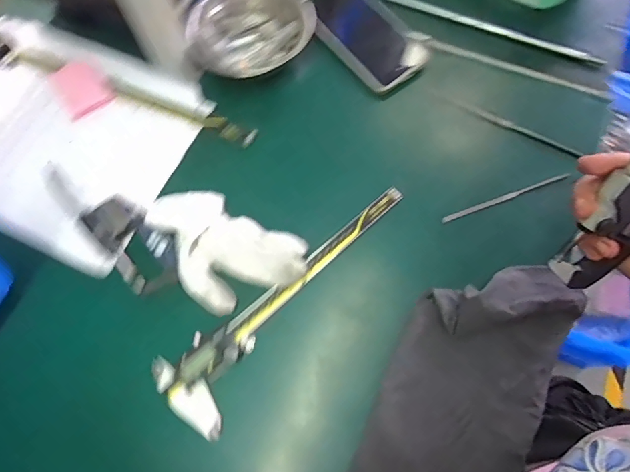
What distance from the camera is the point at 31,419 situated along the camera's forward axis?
40.5cm

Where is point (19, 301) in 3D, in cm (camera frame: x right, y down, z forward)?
(-29.2, 6.5, 44.0)

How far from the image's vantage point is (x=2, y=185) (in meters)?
0.450

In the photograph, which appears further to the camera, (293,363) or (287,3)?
(293,363)

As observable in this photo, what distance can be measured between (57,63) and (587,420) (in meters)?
0.683

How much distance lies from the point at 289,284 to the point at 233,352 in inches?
3.10

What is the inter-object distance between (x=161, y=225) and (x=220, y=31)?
0.223 meters

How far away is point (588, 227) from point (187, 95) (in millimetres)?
405

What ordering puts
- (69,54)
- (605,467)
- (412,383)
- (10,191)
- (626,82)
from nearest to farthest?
(605,467), (412,383), (10,191), (69,54), (626,82)

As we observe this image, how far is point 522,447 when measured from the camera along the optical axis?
0.363 metres

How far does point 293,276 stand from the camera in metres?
0.410

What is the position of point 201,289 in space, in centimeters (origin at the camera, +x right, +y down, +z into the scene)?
(-10.6, 5.0, 41.7)

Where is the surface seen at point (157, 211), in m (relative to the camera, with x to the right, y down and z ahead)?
(-0.155, -0.025, 0.438)

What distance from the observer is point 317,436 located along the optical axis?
504mm

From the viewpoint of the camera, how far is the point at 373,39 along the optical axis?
53.3 cm

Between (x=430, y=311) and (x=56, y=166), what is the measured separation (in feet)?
1.308

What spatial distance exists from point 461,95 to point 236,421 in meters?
0.428

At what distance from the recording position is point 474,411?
37.0 centimetres

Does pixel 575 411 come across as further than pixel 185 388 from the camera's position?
Yes

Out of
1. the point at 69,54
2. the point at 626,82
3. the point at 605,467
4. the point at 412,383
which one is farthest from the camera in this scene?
the point at 626,82

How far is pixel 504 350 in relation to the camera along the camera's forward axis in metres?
0.382

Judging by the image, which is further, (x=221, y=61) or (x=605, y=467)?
(x=221, y=61)

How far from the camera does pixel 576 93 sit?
0.480 meters
